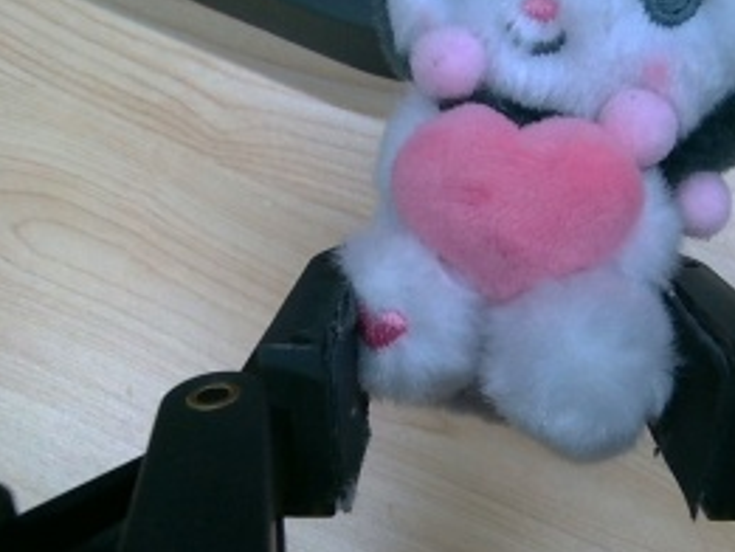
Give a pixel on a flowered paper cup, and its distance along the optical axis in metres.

I can't find the flowered paper cup in this picture.

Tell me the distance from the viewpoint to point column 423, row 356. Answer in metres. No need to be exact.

Approx. 0.08 m.

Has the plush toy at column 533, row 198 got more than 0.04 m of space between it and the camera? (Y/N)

Y.

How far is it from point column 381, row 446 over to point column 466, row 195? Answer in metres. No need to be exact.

Approx. 0.14 m.

